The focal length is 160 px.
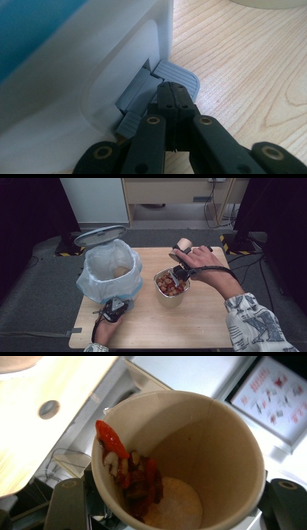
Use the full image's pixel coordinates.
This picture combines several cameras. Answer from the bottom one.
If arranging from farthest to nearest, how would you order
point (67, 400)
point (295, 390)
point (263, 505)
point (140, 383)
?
1. point (140, 383)
2. point (295, 390)
3. point (67, 400)
4. point (263, 505)

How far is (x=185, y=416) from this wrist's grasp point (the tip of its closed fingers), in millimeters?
31

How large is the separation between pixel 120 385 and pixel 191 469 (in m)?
1.759

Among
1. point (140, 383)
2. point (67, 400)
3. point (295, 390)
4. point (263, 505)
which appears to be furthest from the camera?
point (140, 383)

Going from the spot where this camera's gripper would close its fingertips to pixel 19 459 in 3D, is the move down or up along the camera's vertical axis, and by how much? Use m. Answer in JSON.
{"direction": "down", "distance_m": 0.030}

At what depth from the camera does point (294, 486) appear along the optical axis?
6.6 cm

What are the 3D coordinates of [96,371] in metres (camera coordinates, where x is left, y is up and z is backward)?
(0.140, 0.175, -0.384)

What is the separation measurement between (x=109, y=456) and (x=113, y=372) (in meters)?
1.597

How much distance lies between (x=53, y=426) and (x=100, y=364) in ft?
0.623

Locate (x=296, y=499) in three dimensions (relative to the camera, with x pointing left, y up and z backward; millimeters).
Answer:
(-54, -22, -59)

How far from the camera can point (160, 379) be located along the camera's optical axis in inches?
57.17

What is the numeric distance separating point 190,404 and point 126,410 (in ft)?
0.144

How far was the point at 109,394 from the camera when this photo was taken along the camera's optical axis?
1.662 meters

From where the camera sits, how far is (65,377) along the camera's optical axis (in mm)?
321

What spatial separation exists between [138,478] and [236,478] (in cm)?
6.0

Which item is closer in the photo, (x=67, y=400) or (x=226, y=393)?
(x=67, y=400)

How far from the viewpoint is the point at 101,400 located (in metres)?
1.615

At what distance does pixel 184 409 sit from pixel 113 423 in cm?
5.2

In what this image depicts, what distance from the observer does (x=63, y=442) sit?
1.517 m

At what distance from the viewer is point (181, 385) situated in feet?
4.675

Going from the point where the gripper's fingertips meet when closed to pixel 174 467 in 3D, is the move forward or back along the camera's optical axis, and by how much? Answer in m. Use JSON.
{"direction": "forward", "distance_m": 0.052}

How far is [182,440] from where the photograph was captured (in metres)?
0.139

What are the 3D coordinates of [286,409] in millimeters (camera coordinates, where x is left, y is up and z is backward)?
(-1116, 280, -1299)

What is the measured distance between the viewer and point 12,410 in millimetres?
272

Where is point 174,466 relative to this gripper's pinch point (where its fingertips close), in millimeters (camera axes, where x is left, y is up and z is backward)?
(-13, -18, -52)

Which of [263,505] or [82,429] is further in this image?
[82,429]

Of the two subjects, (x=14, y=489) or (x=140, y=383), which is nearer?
(x=14, y=489)
